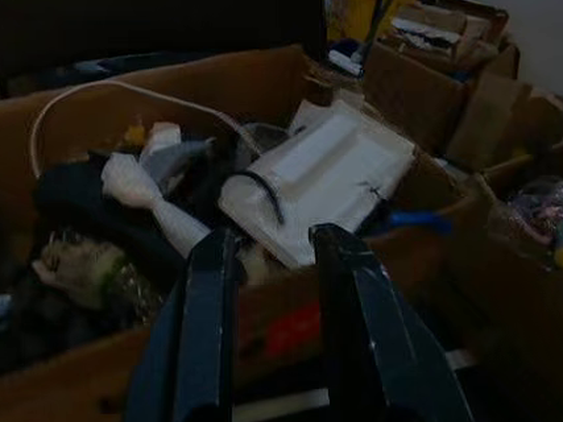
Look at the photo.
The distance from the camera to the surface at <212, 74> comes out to 24 in.
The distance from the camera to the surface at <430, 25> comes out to 47 in.
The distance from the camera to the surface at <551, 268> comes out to 29 in.
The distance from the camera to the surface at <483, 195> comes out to 33 in.
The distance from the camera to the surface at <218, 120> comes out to 25 in.
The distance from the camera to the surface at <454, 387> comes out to 3 in.
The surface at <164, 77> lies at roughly 23 in from the camera.
